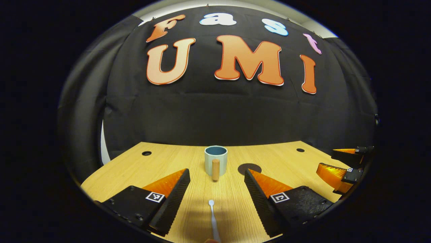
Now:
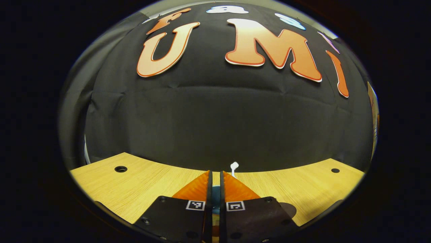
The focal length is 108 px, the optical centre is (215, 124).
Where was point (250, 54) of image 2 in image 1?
[230, 71]
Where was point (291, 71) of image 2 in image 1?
[258, 80]
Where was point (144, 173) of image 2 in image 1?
[164, 152]
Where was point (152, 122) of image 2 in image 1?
[167, 116]
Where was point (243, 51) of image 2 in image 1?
[226, 69]
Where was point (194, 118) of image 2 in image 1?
[196, 113]
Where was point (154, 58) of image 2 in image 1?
[162, 70]
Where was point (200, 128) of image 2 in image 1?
[200, 118]
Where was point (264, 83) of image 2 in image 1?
[238, 90]
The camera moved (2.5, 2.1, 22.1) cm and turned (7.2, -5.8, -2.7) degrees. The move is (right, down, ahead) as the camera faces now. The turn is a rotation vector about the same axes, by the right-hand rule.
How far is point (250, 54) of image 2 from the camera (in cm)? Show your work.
Same point in image 1: (230, 71)
Lens distortion: too large to triangulate
Estimated depth ≈ 25.2 cm
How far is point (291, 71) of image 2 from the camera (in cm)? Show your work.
Same point in image 1: (258, 80)
Lens distortion: too large to triangulate
Estimated depth ≈ 25.1 cm
